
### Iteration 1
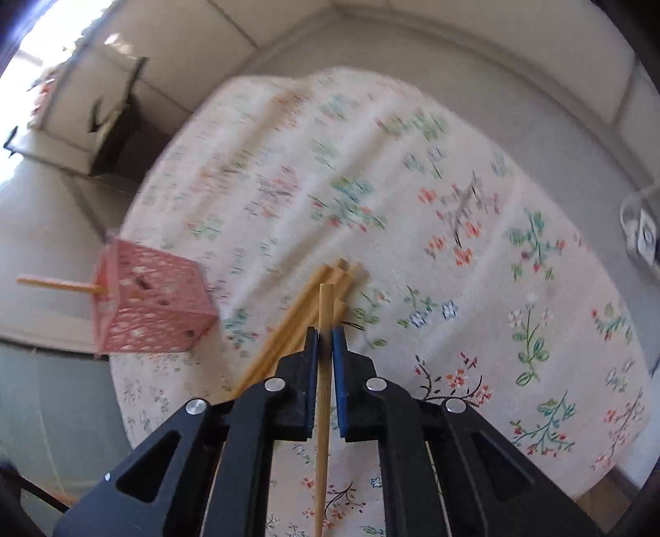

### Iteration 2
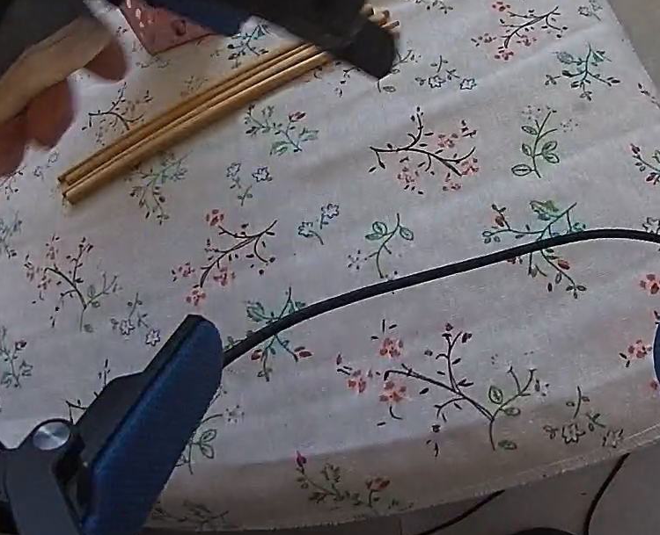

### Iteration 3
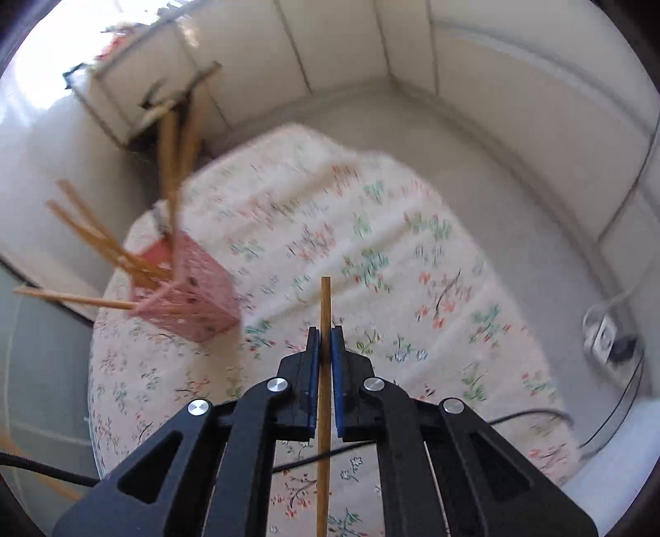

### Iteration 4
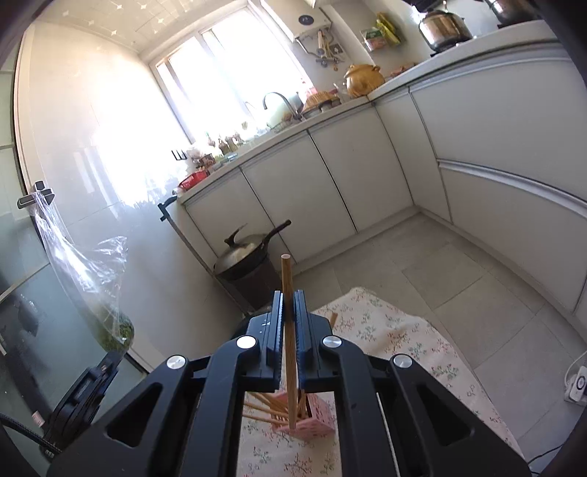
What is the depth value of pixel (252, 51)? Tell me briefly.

Somewhere near 1367 millimeters.

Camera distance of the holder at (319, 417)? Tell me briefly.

Looks like 281 millimeters.

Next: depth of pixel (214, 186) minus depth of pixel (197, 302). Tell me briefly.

It's 212 millimeters deeper.

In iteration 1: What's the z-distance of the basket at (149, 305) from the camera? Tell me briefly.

It's about 138 millimeters away.

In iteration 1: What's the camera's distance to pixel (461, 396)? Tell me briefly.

Close to 114 millimeters.

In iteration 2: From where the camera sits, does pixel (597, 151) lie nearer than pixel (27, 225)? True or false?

true

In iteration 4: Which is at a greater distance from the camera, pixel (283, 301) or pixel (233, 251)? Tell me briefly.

That would be pixel (233, 251).

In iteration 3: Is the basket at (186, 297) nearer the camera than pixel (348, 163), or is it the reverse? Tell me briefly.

The basket at (186, 297) is nearer.

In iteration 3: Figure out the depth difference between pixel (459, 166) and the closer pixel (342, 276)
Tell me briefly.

Just about 391 millimeters.

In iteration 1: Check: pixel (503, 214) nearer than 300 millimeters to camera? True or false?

true

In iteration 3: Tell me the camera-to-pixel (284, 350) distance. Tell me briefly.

It's roughly 229 millimeters from the lens.

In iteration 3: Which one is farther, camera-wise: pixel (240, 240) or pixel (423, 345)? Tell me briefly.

Pixel (240, 240).

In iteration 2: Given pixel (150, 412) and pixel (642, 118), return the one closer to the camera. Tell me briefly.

Pixel (150, 412) is closer to the camera.

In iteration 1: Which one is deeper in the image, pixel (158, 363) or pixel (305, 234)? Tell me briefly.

Pixel (158, 363) is farther.

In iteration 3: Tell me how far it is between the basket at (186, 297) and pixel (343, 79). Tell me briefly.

Best guess: 1192 millimeters.

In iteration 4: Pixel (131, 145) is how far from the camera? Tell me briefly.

I'd say 890 millimeters.

